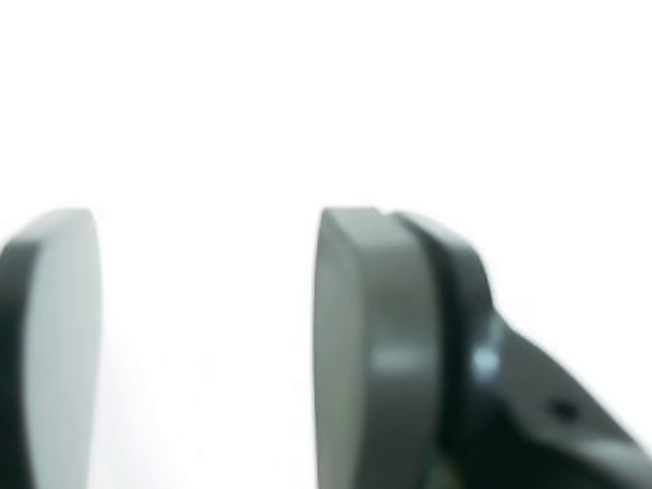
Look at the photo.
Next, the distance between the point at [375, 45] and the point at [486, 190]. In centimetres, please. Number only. 5.9
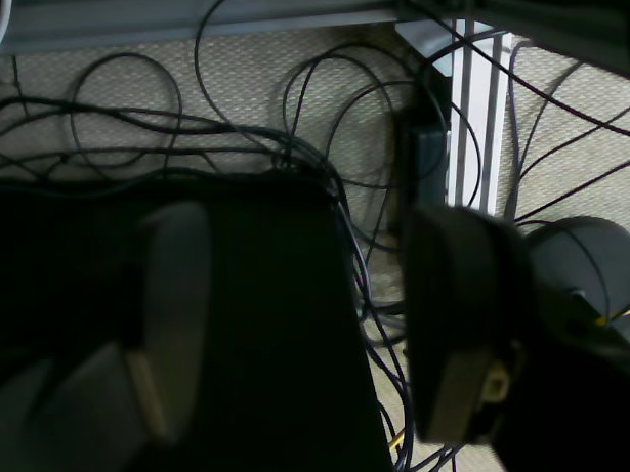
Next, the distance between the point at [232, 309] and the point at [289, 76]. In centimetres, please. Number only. 30.3
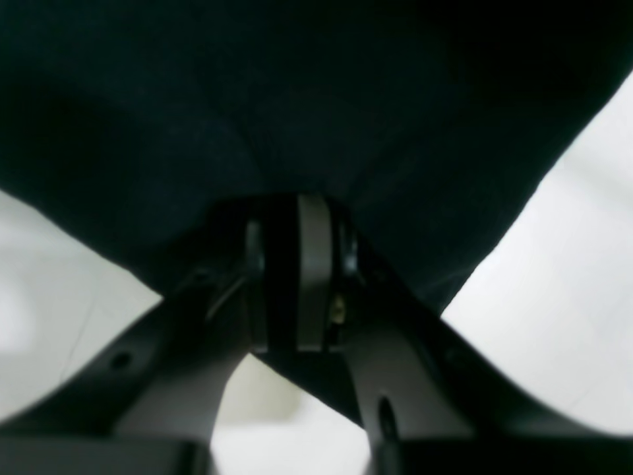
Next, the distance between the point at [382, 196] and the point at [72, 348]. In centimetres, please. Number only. 11.9
